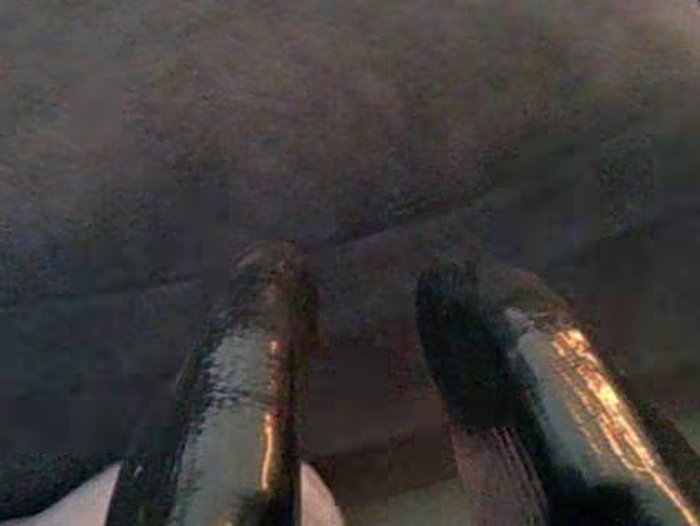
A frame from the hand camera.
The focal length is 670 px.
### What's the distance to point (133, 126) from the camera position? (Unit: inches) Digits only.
11.0

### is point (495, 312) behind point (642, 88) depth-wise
No

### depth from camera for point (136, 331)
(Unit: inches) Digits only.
11.0

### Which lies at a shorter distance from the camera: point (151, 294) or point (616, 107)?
point (151, 294)

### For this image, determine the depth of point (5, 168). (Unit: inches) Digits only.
10.5

